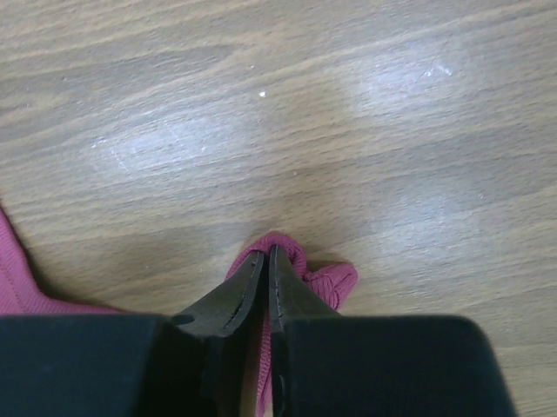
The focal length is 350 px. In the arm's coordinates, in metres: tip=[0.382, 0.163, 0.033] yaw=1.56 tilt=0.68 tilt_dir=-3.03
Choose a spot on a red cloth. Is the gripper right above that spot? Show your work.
Red cloth: pixel (333, 281)
Going straight down, the gripper lands at: (269, 251)
Gap right in the image ≈ 0.028 m
Gap up in the image ≈ -0.012 m
Image right, in the arm's axes = (cos(yaw), sin(yaw)) = (cos(1.56), sin(1.56)) = (0.011, 1.000)
Image up, in the arm's axes = (-sin(yaw), cos(yaw)) = (-1.000, 0.011)
Move = gap right × image right + gap up × image up = 0.028 × (0.011, 1.000) + (-0.012) × (-1.000, 0.011) = (0.012, 0.028) m
Target = tip + move = (0.382, 0.163) + (0.012, 0.028) = (0.394, 0.191) m
Distance to move = √(0.012² + 0.028²) = 0.030 m
Lined up (within 0.02 m)? 0.030 ≥ 0.02, so no
